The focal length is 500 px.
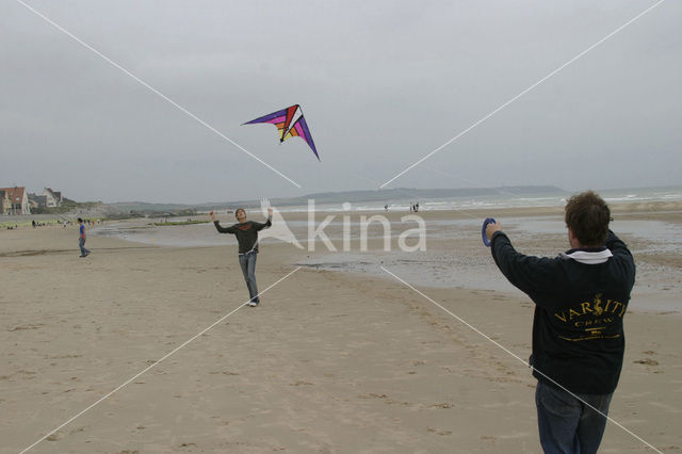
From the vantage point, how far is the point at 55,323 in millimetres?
6930

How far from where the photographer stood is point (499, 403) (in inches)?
157

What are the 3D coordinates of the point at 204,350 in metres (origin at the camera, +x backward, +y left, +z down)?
(-5.64, 1.55, 1.40)

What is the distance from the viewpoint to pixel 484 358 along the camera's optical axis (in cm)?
516

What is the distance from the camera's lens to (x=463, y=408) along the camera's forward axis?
3.90m

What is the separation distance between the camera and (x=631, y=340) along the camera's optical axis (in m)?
5.77

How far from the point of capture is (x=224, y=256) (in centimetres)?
1664

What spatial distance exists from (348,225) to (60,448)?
29.1 m

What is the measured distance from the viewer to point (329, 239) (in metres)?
23.1

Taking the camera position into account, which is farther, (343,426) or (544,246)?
(544,246)

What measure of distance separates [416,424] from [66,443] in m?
2.42

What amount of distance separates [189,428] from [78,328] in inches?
153

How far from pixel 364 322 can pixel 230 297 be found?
3204mm

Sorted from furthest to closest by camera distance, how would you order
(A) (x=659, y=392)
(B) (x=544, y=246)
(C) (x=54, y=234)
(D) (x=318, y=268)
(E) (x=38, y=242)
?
(C) (x=54, y=234)
(E) (x=38, y=242)
(B) (x=544, y=246)
(D) (x=318, y=268)
(A) (x=659, y=392)

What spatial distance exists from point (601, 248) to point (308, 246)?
1796 centimetres

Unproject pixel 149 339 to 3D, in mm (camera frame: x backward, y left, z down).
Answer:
(-6137, 2360, 1387)

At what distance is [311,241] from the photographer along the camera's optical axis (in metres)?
22.0

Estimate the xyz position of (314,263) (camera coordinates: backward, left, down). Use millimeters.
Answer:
(-14422, 757, 1066)

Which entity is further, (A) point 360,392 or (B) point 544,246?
(B) point 544,246

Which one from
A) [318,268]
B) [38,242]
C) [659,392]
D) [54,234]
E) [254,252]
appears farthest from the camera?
[54,234]

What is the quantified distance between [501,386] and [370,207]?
210ft

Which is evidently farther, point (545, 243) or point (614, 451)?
point (545, 243)

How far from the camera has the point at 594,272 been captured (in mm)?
2020
